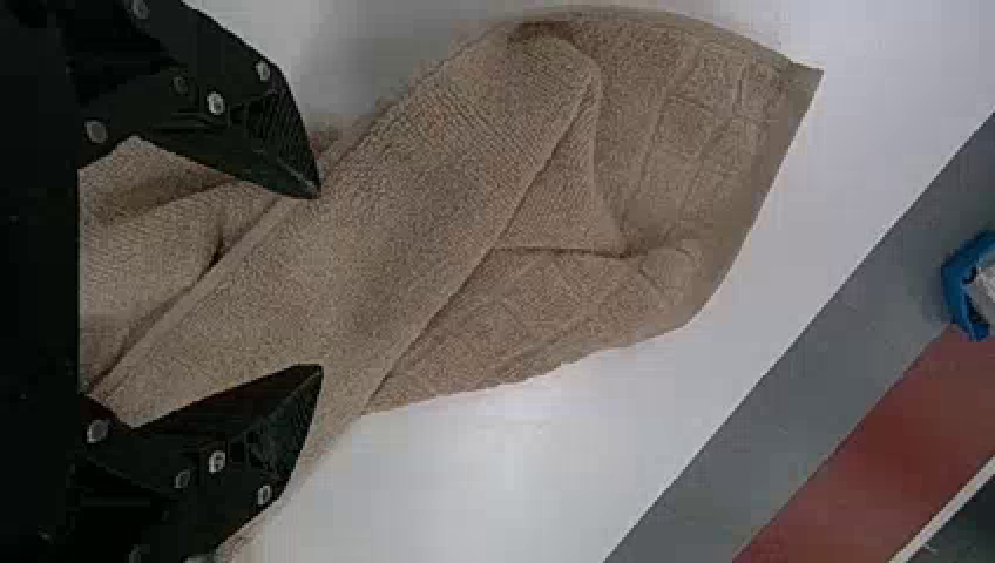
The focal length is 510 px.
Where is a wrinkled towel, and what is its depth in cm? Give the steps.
Location: (517, 240)
Opposite edges: (407, 90), (501, 383)
Apparent size = sqrt((501 - 407)**2 + (383 - 90)**2) = 308 px
True size ~ 13.9 cm
Depth = focal length * true size / apparent size = 510 * 13.9 / 308 = 23.0 cm
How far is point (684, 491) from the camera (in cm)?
159.6
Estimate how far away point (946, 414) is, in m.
1.844
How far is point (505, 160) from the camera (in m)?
0.200
